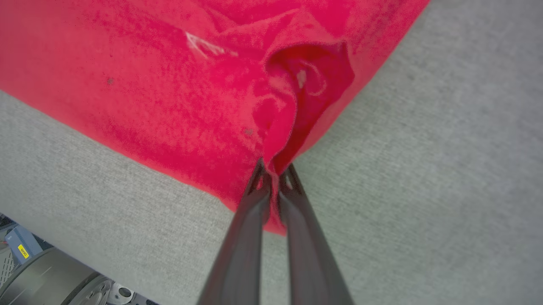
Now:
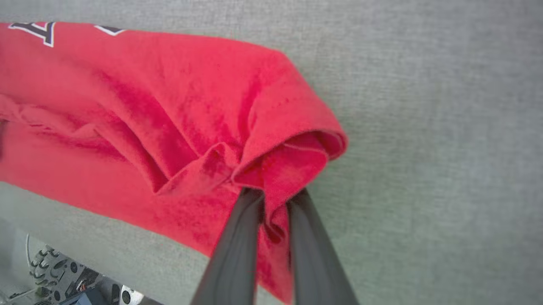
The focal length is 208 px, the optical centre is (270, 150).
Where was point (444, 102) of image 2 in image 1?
[459, 235]
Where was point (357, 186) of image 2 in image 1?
[360, 274]
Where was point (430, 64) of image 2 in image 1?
[468, 202]
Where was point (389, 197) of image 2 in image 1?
[381, 287]
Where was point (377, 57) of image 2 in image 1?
[431, 180]
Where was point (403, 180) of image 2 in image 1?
[397, 279]
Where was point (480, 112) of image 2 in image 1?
[479, 250]
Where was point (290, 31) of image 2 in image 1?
[363, 118]
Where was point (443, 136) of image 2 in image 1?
[443, 258]
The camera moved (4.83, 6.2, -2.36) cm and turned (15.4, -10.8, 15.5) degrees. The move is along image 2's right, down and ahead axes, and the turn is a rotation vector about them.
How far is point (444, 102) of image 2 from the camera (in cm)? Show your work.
Match in image 1: (459, 235)
Lens distortion: too large to triangulate
Depth by eye ≈ 9.7 cm
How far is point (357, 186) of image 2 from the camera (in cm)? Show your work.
Match in image 1: (360, 274)
Lens distortion: small
Without the rotation = (360, 274) rotated by (-15.4, 10.8, -15.5) degrees = (495, 344)
Disparity in y = 344 - 186 = 158 px
Pixels from centre = 344 - 150 = 194 px
Depth = (focal length · move down - pixels from centre · move ahead) / disparity = (208 · 6.2 - 194 · (-2.36)) / 158 = (1289.6 - (-457.84)) / 158 = 1747.44 / 158 = 11.1 cm
